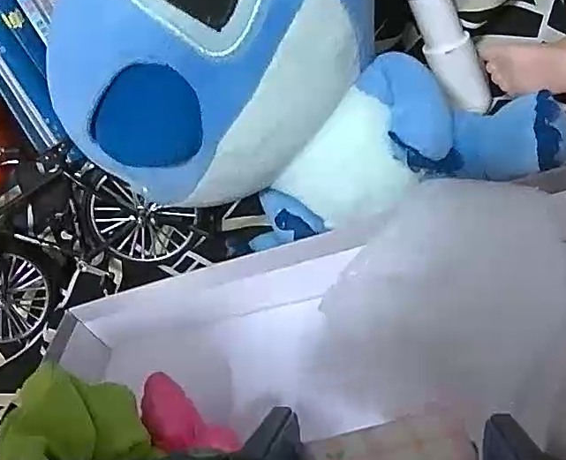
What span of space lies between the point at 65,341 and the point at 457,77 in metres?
0.221

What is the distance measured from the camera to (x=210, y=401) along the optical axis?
0.855 feet

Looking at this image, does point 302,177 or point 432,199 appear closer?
point 432,199

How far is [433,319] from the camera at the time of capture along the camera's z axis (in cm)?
17.6

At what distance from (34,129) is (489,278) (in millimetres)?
308

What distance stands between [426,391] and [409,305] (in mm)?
25

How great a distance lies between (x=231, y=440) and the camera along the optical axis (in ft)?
0.701

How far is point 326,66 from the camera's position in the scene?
0.226 metres

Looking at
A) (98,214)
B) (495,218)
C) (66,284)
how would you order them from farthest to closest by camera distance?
(66,284)
(98,214)
(495,218)

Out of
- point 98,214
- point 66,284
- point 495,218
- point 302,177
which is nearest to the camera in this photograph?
point 495,218

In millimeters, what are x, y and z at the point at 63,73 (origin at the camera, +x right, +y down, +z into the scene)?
(-85, -60, 238)

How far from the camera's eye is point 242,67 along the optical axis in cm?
21.5

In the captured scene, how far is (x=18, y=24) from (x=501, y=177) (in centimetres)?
27.5

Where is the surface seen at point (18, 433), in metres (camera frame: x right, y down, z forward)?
(-0.084, 0.061, 0.187)

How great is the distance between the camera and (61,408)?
0.643ft

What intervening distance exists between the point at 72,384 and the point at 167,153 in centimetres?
8.6

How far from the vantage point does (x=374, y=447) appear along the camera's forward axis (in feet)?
0.423

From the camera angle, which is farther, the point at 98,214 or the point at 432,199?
the point at 98,214

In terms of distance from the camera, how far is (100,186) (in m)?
0.356

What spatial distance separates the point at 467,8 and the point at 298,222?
0.465 ft

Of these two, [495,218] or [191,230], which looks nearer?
[495,218]

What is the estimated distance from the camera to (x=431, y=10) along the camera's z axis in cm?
29.2

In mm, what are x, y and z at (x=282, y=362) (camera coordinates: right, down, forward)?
(-1, 51, 254)
